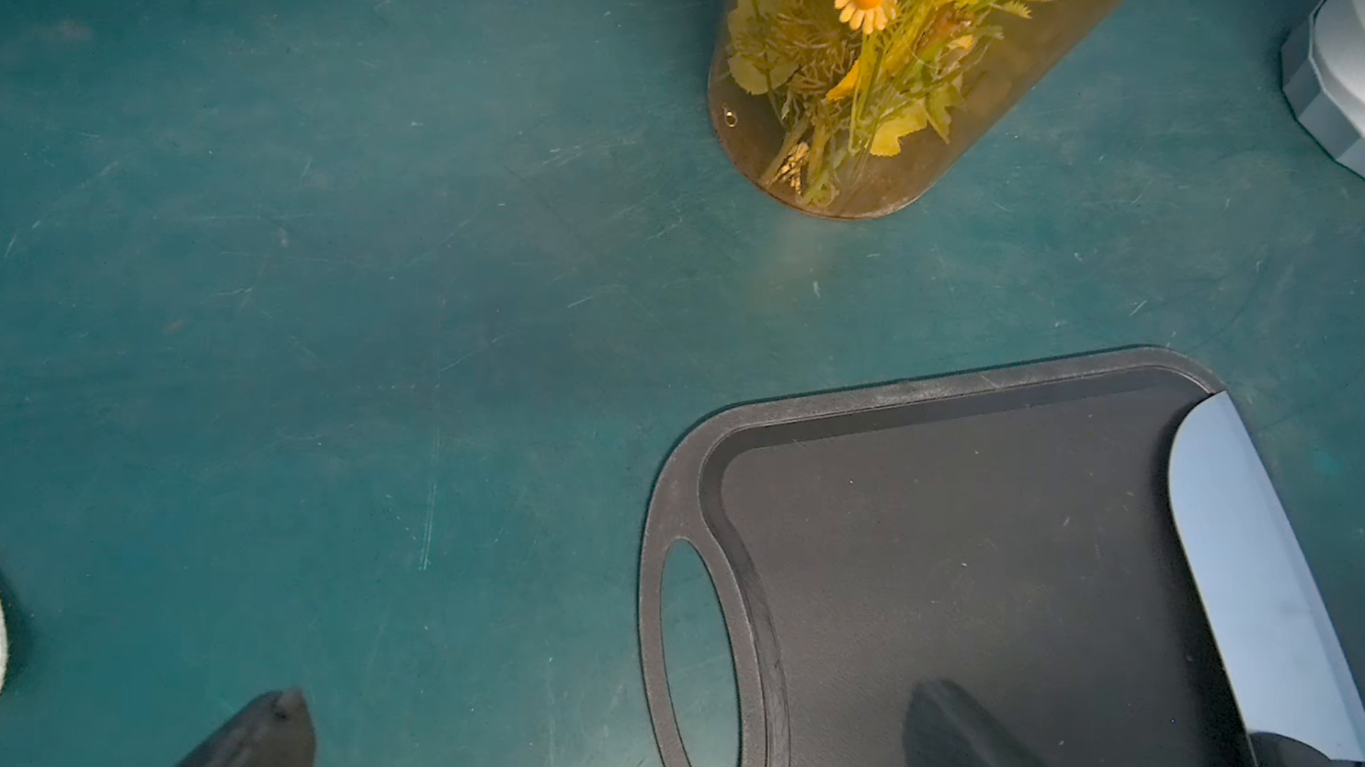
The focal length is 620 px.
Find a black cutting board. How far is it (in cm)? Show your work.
Pixel: (926, 531)
Opposite edges: (643, 648), (1196, 597)
Size in the image = √((1196 − 643)² + (648 − 597)²) = 555 px
Actual size ≈ 25.4 cm
Depth = focal length × actual size ÷ size in the image = 620 × 25.4 ÷ 555 = 28.4 cm
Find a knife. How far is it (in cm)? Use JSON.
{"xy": [1312, 741], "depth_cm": 26.1}
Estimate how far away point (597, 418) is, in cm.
29.1
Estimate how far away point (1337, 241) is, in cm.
33.7
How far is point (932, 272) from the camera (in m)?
0.32
